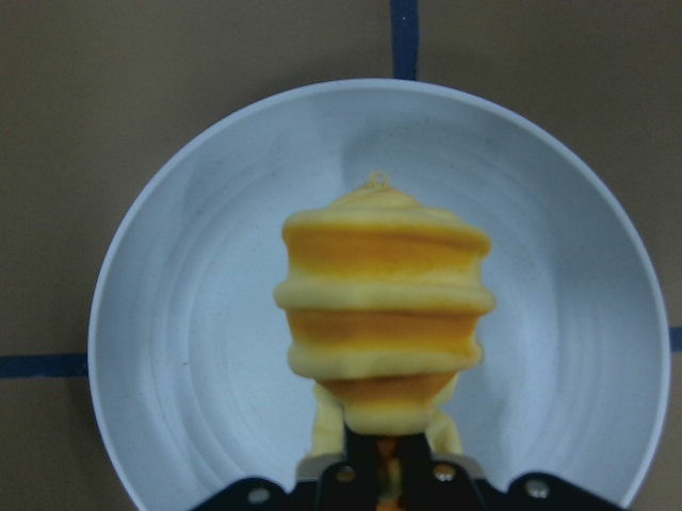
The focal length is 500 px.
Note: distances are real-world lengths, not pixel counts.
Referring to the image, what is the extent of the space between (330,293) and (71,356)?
0.143 metres

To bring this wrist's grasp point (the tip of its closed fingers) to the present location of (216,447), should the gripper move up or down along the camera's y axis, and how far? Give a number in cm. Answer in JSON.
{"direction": "down", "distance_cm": 2.1}

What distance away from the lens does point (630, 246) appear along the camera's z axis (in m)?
0.158

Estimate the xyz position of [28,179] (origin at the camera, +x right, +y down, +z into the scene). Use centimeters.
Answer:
(-12.6, -3.1, 19.8)

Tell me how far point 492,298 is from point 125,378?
137mm

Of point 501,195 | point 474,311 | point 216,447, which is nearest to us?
point 474,311

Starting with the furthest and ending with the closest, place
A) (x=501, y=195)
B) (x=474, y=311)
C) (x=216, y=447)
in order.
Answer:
(x=216, y=447) > (x=501, y=195) > (x=474, y=311)

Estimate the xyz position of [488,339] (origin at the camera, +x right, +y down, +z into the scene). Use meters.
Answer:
(0.056, 0.032, 0.191)

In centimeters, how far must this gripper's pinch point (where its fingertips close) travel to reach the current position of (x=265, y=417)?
6.1

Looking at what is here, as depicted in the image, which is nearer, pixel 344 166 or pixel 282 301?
pixel 282 301

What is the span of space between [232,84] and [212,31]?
2.1cm

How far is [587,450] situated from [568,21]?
155 mm

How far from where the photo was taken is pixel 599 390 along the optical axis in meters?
0.180

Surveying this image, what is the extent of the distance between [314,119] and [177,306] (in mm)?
90

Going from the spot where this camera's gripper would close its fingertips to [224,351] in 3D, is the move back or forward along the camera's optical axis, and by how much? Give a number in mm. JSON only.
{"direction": "forward", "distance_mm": 39}

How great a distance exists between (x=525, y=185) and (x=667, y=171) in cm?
5.5

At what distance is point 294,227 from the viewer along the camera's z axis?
13.0cm

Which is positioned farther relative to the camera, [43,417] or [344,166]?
[43,417]

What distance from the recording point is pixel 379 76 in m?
0.182

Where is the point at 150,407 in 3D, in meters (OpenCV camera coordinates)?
(-0.075, 0.059, 0.193)

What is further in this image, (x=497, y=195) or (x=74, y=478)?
(x=74, y=478)

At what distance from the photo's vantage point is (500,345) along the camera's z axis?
7.54 inches

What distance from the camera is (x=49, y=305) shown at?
20.5 cm

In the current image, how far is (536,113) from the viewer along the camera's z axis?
0.180 m

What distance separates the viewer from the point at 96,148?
0.194 m

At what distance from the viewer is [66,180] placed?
0.645ft

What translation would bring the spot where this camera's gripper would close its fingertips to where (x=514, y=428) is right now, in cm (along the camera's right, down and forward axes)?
(5.6, 1.1, 3.6)
